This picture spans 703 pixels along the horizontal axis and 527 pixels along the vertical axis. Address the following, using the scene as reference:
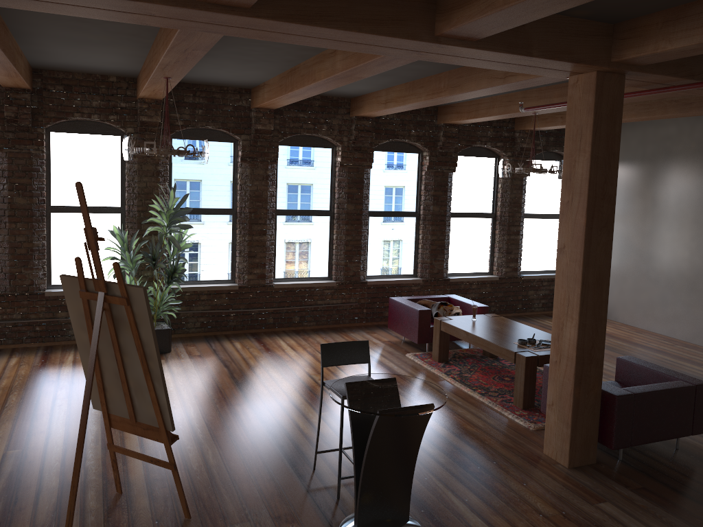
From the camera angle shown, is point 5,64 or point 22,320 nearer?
point 5,64

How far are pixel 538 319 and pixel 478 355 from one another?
2.83 m

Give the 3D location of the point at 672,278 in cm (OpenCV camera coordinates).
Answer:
(489, 66, 927)

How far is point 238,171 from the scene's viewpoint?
8.44 metres

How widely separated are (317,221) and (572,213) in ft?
15.9

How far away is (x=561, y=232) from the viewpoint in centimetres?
486

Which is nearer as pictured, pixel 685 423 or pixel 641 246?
pixel 685 423

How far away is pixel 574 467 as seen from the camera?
4.82 m

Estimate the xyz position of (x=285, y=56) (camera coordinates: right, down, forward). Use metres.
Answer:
(-0.64, -1.76, 5.98)

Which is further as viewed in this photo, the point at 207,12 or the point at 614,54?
the point at 614,54

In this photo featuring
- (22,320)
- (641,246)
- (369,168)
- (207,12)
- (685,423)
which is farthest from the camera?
(641,246)

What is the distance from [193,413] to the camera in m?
5.63

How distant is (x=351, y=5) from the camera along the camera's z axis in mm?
3591

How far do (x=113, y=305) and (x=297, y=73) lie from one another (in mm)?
3620

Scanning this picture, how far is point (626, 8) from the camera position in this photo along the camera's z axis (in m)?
3.98

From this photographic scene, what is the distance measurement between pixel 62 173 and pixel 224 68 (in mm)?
2651

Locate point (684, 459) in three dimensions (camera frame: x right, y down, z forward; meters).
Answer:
(2.76, 1.86, 5.04)

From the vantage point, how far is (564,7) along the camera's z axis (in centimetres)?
312

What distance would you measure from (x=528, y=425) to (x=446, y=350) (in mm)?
1966

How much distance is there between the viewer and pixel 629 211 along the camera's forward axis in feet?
32.8

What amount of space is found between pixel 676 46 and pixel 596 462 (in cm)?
322

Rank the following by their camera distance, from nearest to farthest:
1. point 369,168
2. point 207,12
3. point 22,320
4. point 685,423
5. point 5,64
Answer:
point 207,12, point 685,423, point 5,64, point 22,320, point 369,168

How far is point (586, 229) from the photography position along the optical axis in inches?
182
